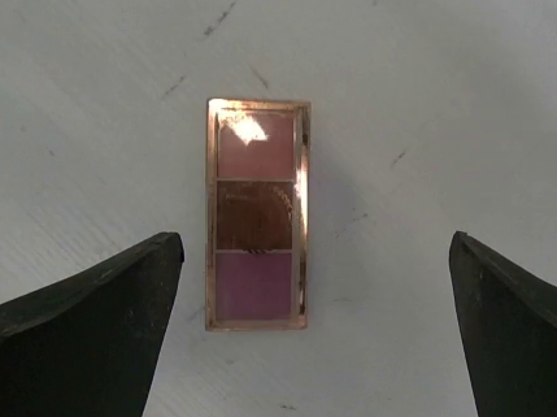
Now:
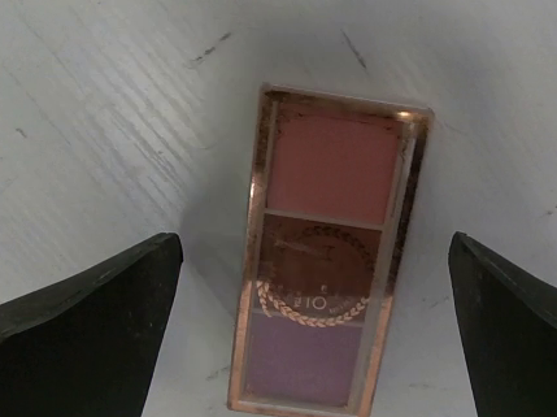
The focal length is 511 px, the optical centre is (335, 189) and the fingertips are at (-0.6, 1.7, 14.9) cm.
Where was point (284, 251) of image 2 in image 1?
[233, 202]
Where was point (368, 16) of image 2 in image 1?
[264, 57]
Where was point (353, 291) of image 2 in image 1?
[281, 226]
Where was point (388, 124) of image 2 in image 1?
[286, 112]
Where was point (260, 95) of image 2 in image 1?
[206, 105]
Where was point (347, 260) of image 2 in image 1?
[274, 204]
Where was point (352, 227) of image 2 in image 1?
[274, 182]
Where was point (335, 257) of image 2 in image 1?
[267, 203]
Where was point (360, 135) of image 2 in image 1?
[270, 121]
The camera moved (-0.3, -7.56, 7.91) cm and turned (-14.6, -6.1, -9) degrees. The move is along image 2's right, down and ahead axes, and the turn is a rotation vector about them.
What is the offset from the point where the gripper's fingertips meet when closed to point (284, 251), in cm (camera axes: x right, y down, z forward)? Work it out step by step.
Same point in image 1: (233, 202)
Lens distortion: small
With the camera's turn undone = (233, 202) rotated by (14.6, 6.1, 9) degrees = (296, 59)
Disparity in y = 59 - 251 = -192 px
Pixels from centre = 59 - 189 = -130 px
Depth = (focal length * move down - pixels from centre * move ahead) / disparity = (511 * (-7.56) - (-130) * 7.91) / (-192) = (-3863.16 - (-1028.3)) / (-192) = -2834.86 / (-192) = 14.8 cm
Right of the camera = (x - centre x) * depth / focal length = (284 - 335) * 14.8 / 511 = -1.5 cm
Down from the camera = (y - centre y) * depth / focal length = (251 - 189) * 14.8 / 511 = 1.8 cm
From the fingertips = (right, down, depth) - fingertips = (-1.5, 1.8, 14.8) - (-0.6, 1.7, 14.9) = (-0.9, 0.1, -0.1) cm
Is that point where the fingertips would close? yes
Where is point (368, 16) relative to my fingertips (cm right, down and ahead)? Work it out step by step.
Same point in image 1: (264, 57)
Lens distortion: small
With the camera's turn undone = (264, 57) rotated by (14.6, 6.1, 9) degrees = (349, -100)
Disparity in y = -100 - 16 = -116 px
Pixels from centre = -100 - 189 = -289 px
Depth = (focal length * move down - pixels from centre * move ahead) / disparity = (511 * (-7.56) - (-289) * 7.91) / (-116) = (-3863.16 - (-2285.99)) / (-116) = -1577.17 / (-116) = 13.6 cm
Right of the camera = (x - centre x) * depth / focal length = (368 - 335) * 13.6 / 511 = 0.9 cm
Down from the camera = (y - centre y) * depth / focal length = (16 - 189) * 13.6 / 511 = -4.6 cm
From the fingertips = (right, down, depth) - fingertips = (0.9, -4.6, 13.6) - (-0.6, 1.7, 14.9) = (1.5, -6.3, -1.3) cm
Is that point where the fingertips would close? no
